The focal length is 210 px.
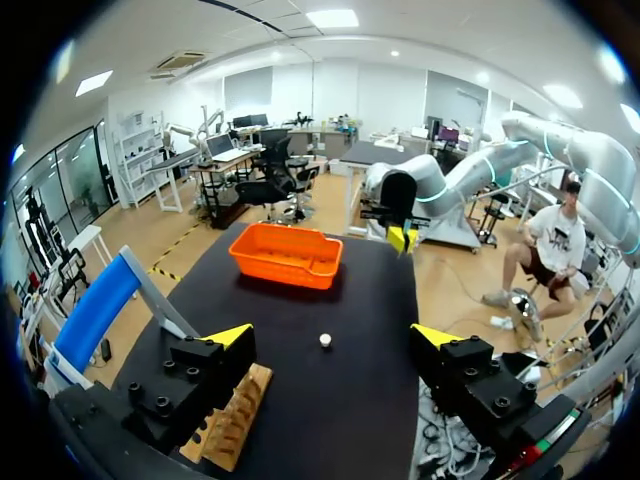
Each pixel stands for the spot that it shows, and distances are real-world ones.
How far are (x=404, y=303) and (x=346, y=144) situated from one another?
358.8cm

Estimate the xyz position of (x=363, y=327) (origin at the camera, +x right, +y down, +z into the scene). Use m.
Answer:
(0.076, 0.178, 0.466)

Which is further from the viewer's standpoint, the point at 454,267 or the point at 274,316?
the point at 454,267

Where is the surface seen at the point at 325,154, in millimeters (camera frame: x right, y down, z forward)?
(-96, -1753, 3606)

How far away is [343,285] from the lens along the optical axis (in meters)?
0.566

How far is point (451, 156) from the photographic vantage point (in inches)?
138.99

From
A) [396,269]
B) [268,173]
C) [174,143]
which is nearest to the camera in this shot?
[396,269]

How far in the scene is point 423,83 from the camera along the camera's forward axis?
3.252 m

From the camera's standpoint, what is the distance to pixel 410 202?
382mm

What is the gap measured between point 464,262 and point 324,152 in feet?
9.772

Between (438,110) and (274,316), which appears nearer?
(274,316)

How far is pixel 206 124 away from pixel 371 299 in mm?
3142

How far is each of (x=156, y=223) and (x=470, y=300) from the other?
3835 millimetres

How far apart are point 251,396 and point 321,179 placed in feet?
11.120

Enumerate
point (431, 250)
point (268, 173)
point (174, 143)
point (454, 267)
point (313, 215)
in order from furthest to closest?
point (174, 143) → point (313, 215) → point (431, 250) → point (454, 267) → point (268, 173)

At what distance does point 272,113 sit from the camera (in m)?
4.384

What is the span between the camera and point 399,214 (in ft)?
1.251

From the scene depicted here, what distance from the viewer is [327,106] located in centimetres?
406.1

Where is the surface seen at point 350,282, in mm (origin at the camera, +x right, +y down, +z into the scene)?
(54, 88, 578)

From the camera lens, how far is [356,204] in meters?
2.486

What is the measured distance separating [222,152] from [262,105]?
11.709 ft

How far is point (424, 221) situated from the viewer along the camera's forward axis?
14.96 inches

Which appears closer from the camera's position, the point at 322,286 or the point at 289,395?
the point at 289,395
